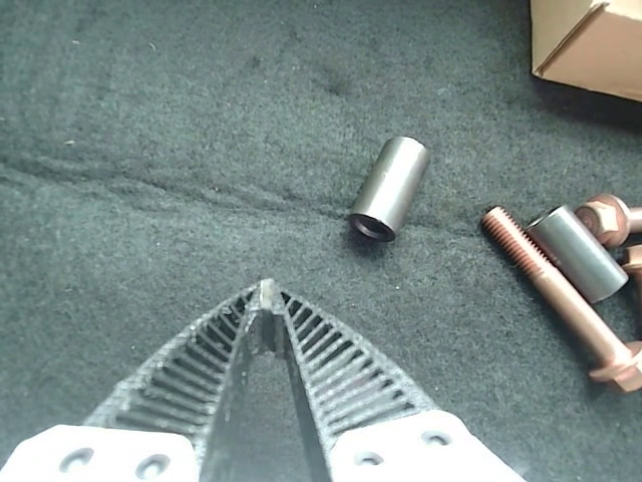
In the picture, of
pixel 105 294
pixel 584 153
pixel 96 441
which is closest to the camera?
pixel 96 441

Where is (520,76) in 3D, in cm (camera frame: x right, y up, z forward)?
(9.0, 6.8, 19.8)

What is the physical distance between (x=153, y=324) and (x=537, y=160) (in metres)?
0.157

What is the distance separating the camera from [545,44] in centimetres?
18.9

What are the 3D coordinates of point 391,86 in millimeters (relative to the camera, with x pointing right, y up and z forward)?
(32, 60, 185)

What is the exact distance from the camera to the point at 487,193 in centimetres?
17.5

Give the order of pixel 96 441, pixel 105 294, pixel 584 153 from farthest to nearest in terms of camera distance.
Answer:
1. pixel 584 153
2. pixel 105 294
3. pixel 96 441

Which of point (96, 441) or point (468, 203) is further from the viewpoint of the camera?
point (468, 203)

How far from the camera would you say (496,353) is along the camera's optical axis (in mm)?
156

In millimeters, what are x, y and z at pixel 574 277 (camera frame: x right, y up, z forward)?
(89, -14, 155)

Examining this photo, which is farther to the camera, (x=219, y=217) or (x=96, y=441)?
(x=219, y=217)

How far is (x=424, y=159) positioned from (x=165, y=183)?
0.090 m

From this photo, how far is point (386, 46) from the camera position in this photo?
0.626ft

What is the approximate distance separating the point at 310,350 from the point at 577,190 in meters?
0.141

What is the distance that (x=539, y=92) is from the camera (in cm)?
19.6

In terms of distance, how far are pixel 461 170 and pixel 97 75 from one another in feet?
0.457

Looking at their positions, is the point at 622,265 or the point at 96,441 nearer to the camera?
the point at 96,441

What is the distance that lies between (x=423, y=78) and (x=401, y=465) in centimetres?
15.8

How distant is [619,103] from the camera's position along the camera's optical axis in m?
0.202

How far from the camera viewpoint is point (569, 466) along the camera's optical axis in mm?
148

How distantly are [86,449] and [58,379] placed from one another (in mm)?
72

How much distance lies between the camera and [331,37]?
0.188 m

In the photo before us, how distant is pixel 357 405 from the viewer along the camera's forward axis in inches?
3.38
